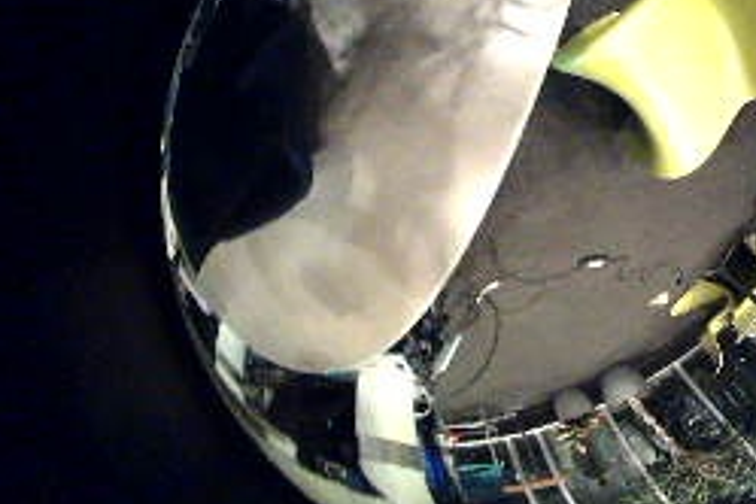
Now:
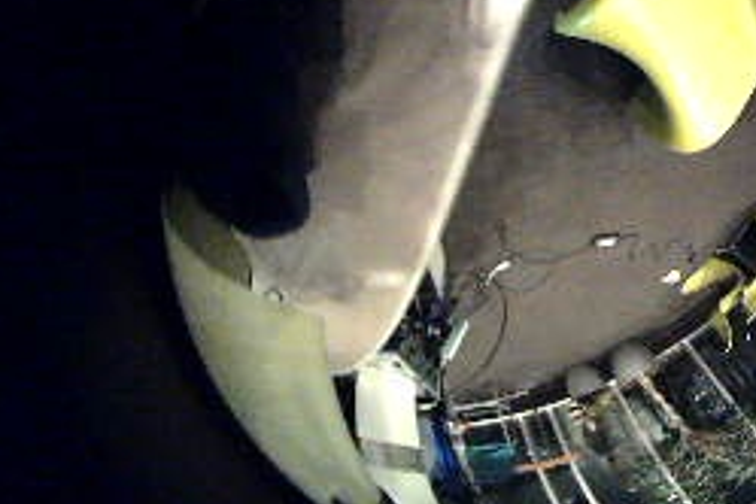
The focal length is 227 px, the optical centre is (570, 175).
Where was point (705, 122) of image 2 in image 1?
[688, 150]
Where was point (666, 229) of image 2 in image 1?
[654, 251]
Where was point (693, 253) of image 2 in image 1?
[682, 276]
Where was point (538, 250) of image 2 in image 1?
[528, 271]
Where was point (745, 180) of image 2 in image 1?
[732, 203]
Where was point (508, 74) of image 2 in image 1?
hidden
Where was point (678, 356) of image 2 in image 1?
[669, 379]
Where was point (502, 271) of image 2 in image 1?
[492, 291]
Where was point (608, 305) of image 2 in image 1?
[597, 327]
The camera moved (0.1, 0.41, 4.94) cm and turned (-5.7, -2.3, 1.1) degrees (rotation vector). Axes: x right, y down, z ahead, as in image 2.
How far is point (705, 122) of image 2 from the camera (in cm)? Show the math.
In image 1: (688, 150)
Lens distortion: too large to triangulate
Depth ≈ 53.7 cm
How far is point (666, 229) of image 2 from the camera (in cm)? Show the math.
In image 1: (654, 251)
Lens distortion: small
Corrected for the turn = (654, 251) rotated by (5.7, 2.3, -1.1) degrees = (663, 226)
Parallax in x = 663 − 666 = -3 px, too small to triangulate
Depth ≈ 147.5 cm
